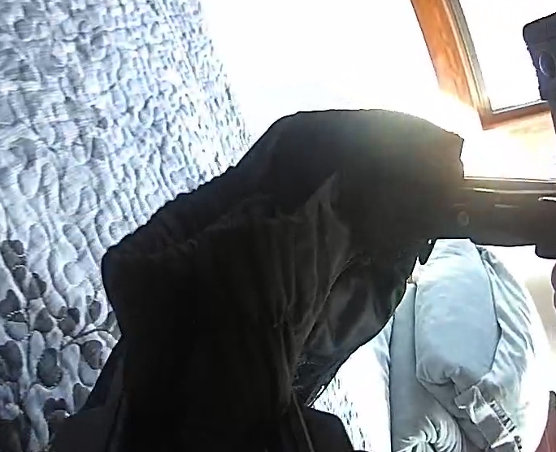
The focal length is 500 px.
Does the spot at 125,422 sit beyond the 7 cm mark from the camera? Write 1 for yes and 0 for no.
1
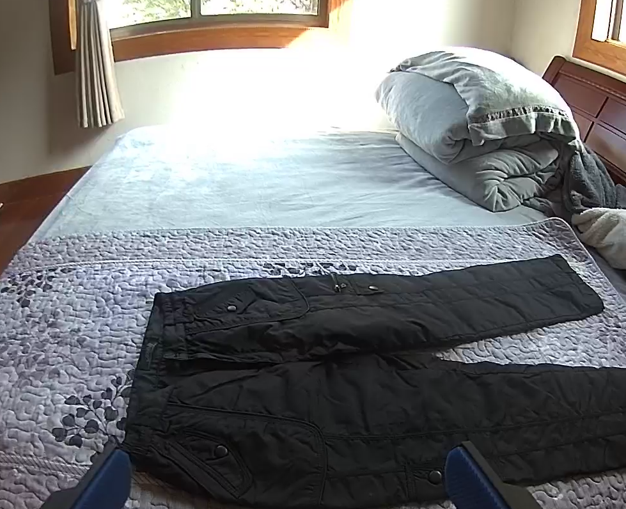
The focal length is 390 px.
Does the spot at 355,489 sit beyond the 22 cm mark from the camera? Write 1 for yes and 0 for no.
1
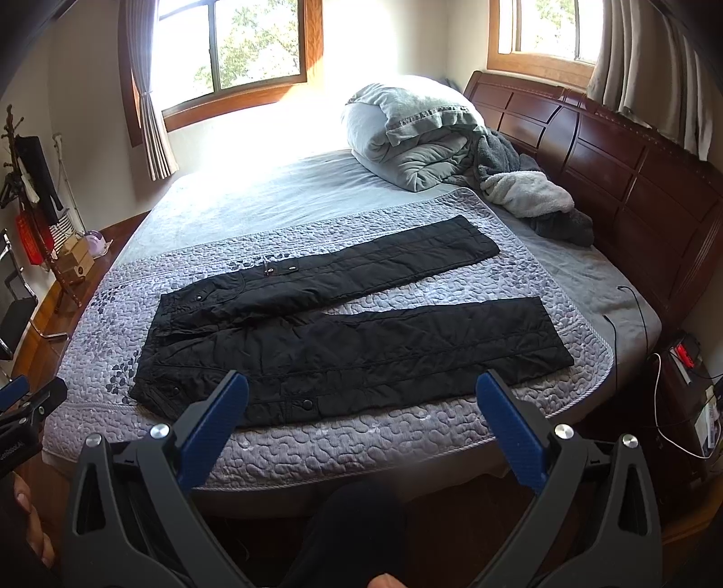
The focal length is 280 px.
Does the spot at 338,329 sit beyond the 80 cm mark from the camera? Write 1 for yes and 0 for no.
0
